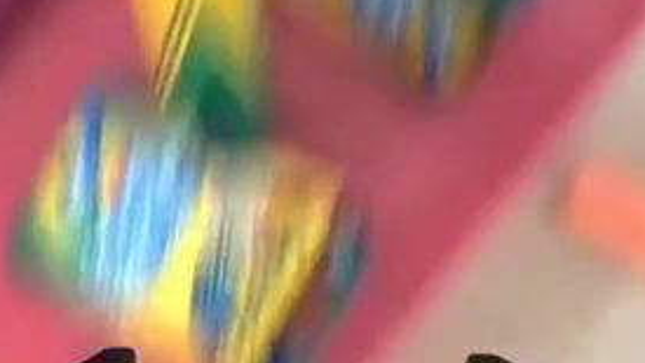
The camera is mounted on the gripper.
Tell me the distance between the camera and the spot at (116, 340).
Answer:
27.4cm
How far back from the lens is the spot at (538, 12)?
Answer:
25.8cm
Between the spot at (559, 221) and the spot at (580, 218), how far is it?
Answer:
0.7cm
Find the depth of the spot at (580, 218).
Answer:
28.6cm
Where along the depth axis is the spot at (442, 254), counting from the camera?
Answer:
28.5cm
